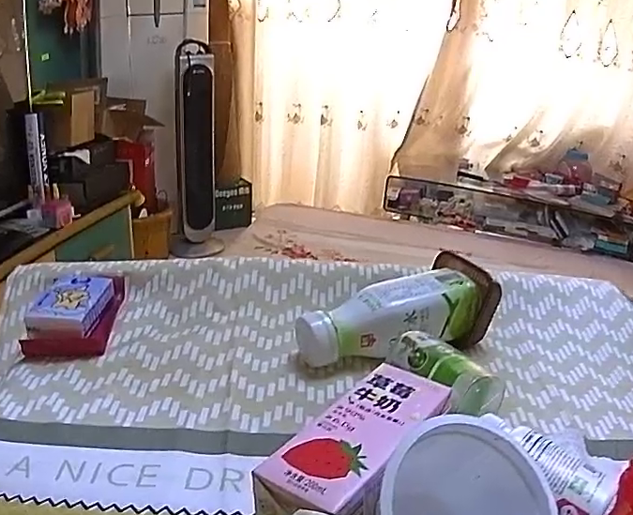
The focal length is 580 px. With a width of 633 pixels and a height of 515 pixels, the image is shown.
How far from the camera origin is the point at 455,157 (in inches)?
115.33

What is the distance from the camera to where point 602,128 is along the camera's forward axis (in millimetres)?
2703

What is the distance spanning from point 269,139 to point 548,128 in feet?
4.750

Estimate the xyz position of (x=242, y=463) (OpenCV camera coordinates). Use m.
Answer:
(-0.044, 0.121, 0.324)

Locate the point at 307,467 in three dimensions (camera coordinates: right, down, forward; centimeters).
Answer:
(-0.4, 9.8, 25.8)

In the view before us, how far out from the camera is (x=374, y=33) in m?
2.776

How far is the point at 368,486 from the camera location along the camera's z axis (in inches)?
9.93

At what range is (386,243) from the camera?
235.0cm

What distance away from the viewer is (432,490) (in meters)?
0.263

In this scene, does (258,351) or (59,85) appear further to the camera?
(59,85)

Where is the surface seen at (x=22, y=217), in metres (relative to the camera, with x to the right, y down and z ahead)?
(-1.000, -0.179, 1.812)

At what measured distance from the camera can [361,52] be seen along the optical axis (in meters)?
2.818

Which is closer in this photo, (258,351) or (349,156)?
(258,351)

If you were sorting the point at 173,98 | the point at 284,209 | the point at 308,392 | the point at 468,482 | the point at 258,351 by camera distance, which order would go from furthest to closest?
the point at 284,209 > the point at 173,98 > the point at 258,351 > the point at 308,392 > the point at 468,482

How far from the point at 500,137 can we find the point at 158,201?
1.716 meters

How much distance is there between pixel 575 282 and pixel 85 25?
2.413 metres

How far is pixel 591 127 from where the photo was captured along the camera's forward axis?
272.1 centimetres

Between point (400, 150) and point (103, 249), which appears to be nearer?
point (103, 249)

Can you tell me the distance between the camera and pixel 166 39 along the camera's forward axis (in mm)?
2458

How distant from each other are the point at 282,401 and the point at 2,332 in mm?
270

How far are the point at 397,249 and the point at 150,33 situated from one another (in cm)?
146.2

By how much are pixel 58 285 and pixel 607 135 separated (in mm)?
2920

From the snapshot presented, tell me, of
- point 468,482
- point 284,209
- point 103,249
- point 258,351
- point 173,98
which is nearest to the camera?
point 468,482
